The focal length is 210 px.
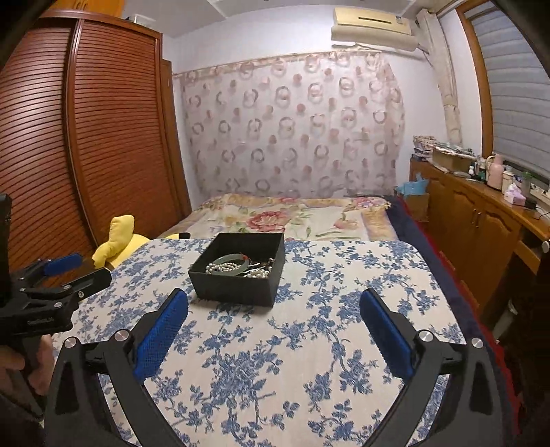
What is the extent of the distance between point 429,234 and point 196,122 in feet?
8.497

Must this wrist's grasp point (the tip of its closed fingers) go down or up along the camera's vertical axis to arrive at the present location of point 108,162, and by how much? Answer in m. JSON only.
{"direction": "up", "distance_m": 0.381}

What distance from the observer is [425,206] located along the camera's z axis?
1.504 m

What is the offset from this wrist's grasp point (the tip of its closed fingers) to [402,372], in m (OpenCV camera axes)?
(0.047, 0.016, -0.074)

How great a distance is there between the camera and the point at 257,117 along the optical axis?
6.277ft

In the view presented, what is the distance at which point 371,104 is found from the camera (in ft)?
5.358

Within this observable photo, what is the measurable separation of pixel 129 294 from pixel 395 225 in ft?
3.988

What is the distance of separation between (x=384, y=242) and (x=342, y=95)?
1.886m

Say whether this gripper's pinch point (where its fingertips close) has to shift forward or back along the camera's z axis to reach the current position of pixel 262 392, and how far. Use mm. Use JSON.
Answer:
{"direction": "forward", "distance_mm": 52}

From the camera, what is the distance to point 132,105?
0.841m

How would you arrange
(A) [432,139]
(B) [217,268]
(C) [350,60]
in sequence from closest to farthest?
(B) [217,268] < (C) [350,60] < (A) [432,139]

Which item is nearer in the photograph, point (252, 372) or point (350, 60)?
point (252, 372)

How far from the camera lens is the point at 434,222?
1.425 m

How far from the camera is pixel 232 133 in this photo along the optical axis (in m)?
2.022

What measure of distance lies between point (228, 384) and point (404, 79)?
252.9cm

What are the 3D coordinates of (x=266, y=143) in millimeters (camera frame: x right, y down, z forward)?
(-72, -903, 2026)

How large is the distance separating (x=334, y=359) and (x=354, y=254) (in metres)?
0.230

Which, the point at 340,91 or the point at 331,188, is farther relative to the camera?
the point at 331,188

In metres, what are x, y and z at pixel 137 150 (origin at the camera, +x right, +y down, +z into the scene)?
(-0.781, -0.465, 0.966)

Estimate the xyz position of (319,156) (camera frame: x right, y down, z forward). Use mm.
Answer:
(461, -753, 2004)

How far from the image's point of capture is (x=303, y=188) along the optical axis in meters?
2.181

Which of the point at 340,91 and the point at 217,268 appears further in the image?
the point at 340,91

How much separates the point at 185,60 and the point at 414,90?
8.317 ft

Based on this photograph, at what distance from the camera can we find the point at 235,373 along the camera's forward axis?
0.672ft

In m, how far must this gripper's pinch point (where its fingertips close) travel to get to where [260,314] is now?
0.181

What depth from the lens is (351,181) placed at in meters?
2.049

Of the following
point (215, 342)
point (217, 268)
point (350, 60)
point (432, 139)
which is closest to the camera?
point (215, 342)
